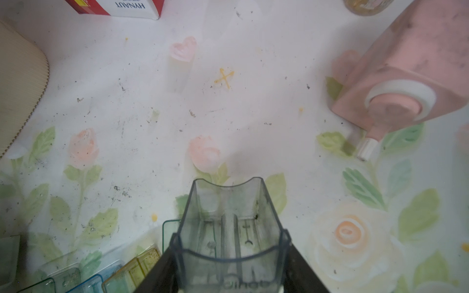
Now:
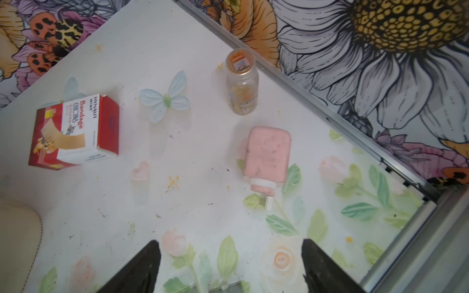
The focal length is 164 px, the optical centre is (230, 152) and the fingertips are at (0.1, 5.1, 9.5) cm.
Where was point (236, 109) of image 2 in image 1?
[353, 1]
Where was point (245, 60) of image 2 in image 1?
out of view
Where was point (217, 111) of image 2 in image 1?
[320, 1]
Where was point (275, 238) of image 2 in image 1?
[349, 202]
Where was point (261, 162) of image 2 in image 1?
[436, 51]
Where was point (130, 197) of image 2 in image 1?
[162, 78]
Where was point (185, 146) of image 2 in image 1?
[255, 34]
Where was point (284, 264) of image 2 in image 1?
[350, 240]
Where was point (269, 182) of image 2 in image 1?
[429, 93]
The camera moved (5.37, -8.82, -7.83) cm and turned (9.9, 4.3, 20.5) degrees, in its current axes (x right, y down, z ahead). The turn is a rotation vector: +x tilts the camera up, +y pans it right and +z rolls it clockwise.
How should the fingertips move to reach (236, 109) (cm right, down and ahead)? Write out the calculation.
In image 1: (353, 1)
Lens distortion: small
Without the rotation = (353, 1) rotated by (-9.9, -4.3, -20.5) degrees = (275, 26)
Parallax in y = 26 - 109 = -83 px
Pixels from centre = 26 - 152 = -126 px
Depth = (focal length * move down - pixels from centre * move ahead) / parallax = (164 * (-8.82) - (-126) * (-7.83)) / (-83) = (-1446.48 - 986.58) / (-83) = -2433.06 / (-83) = 29.3 cm
Right of the camera: about 1.1 cm
Down from the camera: about -7.3 cm
Offset = (right, down, depth) - fingertips = (1.1, -7.3, 29.3) - (0.1, 5.1, 9.5) = (1.0, -12.4, 19.8) cm
Between the fingers? no
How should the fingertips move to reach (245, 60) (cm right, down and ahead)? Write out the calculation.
In image 1: out of view, so can't triangulate
Depth by eye: about 21.7 cm
Right of the camera: about 2.0 cm
Down from the camera: about -11.4 cm
Offset = (right, down, depth) - fingertips = (2.0, -11.4, 21.7) - (0.1, 5.1, 9.5) = (1.9, -16.5, 12.2) cm
Between the fingers? no
